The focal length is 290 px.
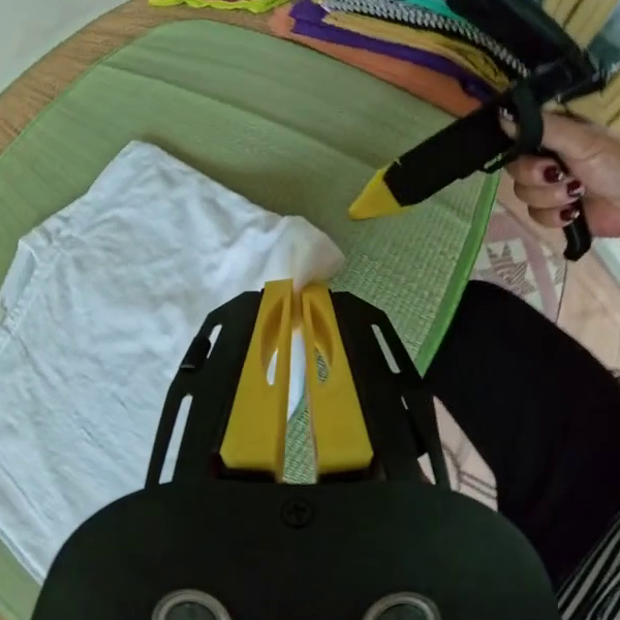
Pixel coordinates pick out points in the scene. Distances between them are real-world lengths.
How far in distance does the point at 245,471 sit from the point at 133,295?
23.2cm

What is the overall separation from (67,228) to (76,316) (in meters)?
0.106

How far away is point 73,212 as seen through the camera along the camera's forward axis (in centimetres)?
24.8

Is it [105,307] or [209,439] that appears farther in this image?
[105,307]

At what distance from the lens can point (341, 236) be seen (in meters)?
0.266

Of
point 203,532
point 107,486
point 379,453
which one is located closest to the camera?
point 203,532

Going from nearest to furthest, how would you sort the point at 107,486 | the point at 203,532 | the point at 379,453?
1. the point at 203,532
2. the point at 379,453
3. the point at 107,486

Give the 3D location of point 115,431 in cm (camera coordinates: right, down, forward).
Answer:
(-17.1, 11.0, 20.9)

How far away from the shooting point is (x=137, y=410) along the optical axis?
0.217m

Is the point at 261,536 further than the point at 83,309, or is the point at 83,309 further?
the point at 83,309

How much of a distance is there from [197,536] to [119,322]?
0.797ft

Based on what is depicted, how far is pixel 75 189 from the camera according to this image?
0.258m

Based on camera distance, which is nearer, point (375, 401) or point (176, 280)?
point (375, 401)

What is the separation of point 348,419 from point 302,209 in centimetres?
23.2

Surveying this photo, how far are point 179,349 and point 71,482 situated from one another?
17.9 centimetres

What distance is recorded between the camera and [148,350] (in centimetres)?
22.9

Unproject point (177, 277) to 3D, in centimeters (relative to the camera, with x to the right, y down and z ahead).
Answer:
(-11.8, -2.8, 24.1)

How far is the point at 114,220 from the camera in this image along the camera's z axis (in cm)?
24.8

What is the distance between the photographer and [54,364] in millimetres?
214

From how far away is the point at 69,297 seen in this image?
0.229 m

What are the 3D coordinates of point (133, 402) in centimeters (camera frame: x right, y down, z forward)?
(-15.2, 8.2, 21.8)

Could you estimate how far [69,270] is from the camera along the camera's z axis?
0.769ft

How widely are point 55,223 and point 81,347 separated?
0.156 m
